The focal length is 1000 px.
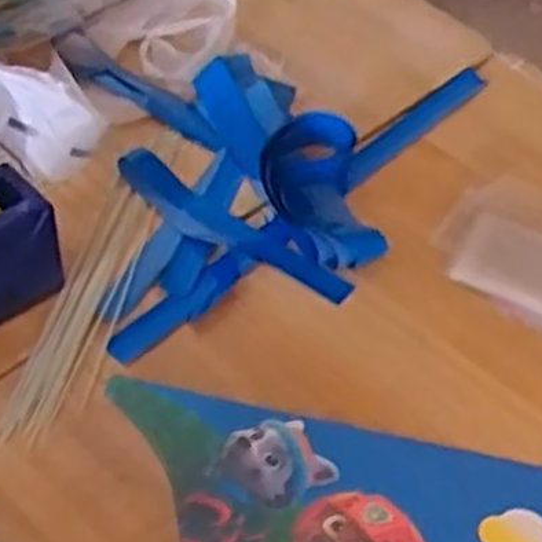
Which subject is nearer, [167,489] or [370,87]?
[167,489]

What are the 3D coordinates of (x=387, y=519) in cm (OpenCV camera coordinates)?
(8.4, 17.8, 70.2)

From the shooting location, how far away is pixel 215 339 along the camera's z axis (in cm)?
82.6

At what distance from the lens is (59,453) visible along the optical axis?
71.8cm

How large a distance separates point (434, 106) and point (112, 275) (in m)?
0.396

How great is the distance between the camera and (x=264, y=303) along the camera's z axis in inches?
33.52

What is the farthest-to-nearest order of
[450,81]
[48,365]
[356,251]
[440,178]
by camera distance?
[450,81] → [440,178] → [356,251] → [48,365]

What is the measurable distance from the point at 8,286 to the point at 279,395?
0.773ft

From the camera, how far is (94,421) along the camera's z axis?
74.9cm

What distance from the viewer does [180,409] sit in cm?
76.2

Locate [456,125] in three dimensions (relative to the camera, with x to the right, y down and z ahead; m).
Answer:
(0.182, -0.140, 1.029)

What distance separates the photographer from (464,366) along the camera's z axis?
0.823m

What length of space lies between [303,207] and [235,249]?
88 mm

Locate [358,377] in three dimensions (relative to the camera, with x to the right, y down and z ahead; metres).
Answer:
(0.071, 0.088, 0.816)

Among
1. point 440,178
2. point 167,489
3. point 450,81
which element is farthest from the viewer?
point 450,81

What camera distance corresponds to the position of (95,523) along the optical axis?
686 millimetres

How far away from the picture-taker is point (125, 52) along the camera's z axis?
1.041 metres

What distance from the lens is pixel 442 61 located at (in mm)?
1081

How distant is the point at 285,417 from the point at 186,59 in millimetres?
430

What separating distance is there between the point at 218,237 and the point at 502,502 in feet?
1.107

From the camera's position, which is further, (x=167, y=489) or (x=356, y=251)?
(x=356, y=251)

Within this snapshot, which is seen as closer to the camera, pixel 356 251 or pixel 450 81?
pixel 356 251

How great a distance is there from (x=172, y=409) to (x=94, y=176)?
0.268 metres
